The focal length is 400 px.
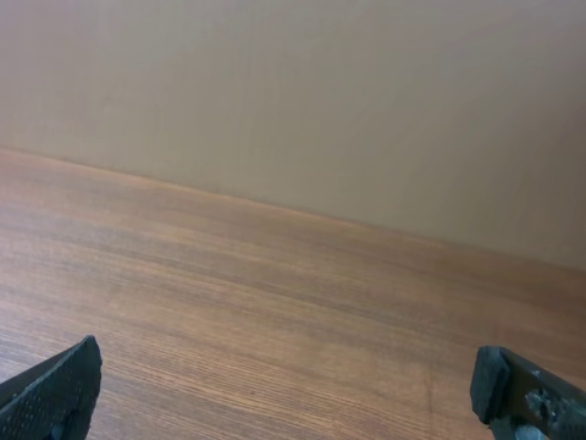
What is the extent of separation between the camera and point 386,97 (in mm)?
558

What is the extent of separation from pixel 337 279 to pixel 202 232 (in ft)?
0.634

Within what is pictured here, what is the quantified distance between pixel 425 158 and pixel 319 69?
20.1 cm

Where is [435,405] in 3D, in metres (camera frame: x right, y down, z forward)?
(0.118, 0.153, 0.327)

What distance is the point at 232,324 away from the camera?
0.381m

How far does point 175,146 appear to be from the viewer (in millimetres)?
654

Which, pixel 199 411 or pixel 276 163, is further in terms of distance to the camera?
pixel 276 163

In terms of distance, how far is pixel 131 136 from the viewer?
663 millimetres

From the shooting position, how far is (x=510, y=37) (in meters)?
0.499

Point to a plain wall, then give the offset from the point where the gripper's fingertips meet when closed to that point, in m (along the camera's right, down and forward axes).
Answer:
(332, 99), offset (0.058, -0.209, 0.480)

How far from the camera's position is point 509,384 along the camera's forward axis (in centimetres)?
8.4

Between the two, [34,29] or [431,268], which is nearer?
[431,268]

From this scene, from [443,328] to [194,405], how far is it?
266mm

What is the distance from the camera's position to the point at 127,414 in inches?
11.03

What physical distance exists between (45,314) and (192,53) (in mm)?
415

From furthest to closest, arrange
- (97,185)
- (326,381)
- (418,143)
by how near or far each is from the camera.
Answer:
(97,185), (418,143), (326,381)

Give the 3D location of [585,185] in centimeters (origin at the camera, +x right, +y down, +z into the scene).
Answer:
(41.0, -4.9, 55.0)

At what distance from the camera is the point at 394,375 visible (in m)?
0.350
